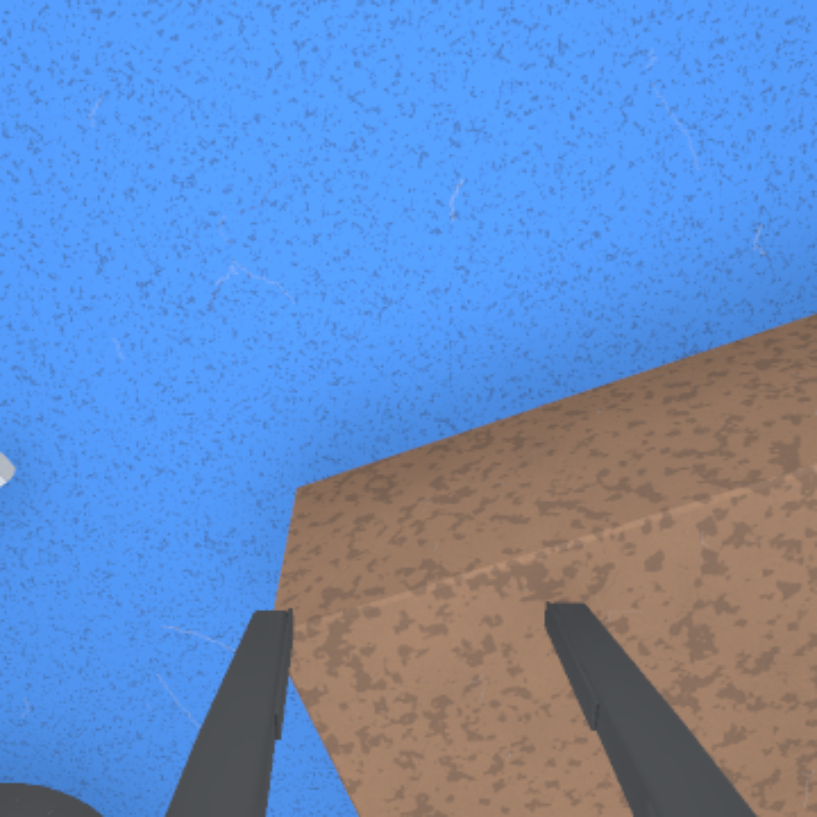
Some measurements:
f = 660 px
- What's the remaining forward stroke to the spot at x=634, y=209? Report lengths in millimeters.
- roughly 66 mm
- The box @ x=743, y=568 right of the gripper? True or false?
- true
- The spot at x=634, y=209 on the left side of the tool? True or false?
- false
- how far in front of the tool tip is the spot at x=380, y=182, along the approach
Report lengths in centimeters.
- roughly 6.6 cm
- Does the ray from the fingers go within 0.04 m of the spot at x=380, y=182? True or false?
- false
